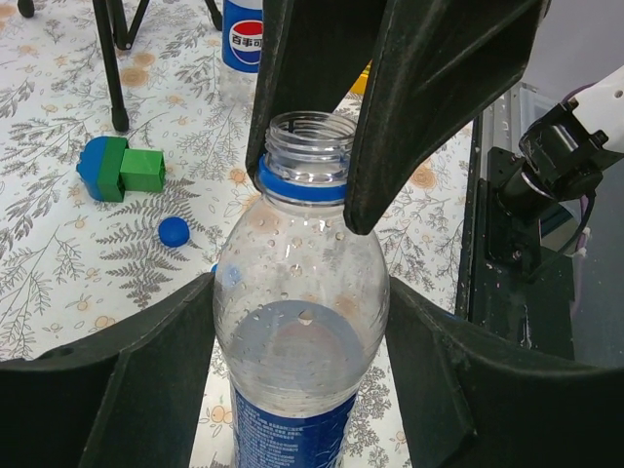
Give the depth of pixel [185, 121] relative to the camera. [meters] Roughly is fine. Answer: 0.48 m
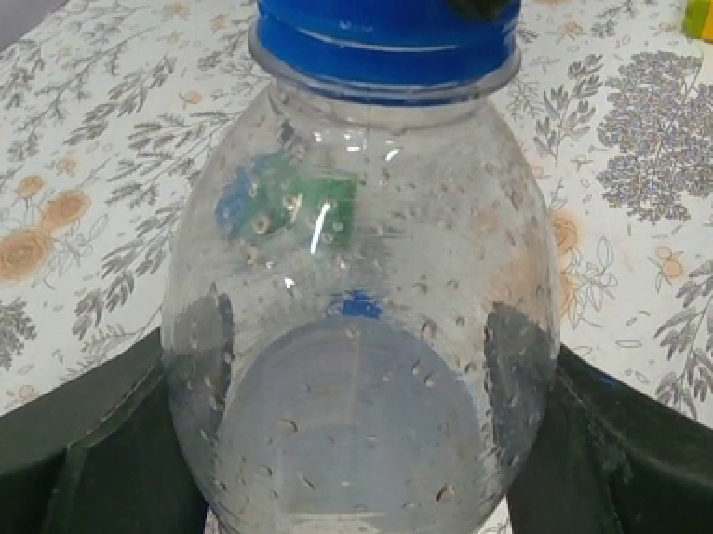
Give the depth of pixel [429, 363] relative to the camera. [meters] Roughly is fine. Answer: 0.09 m
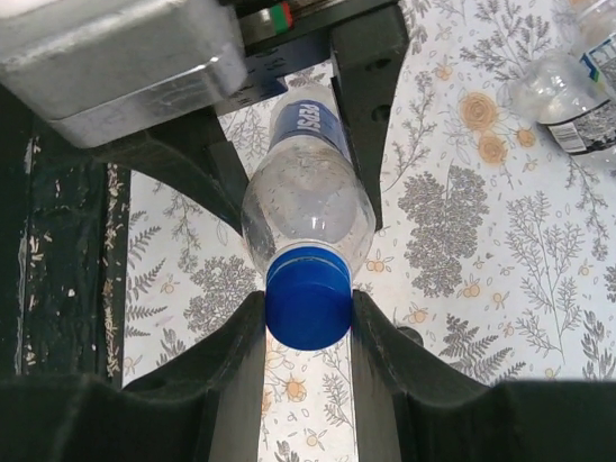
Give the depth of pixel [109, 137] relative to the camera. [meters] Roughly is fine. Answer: 0.09 m
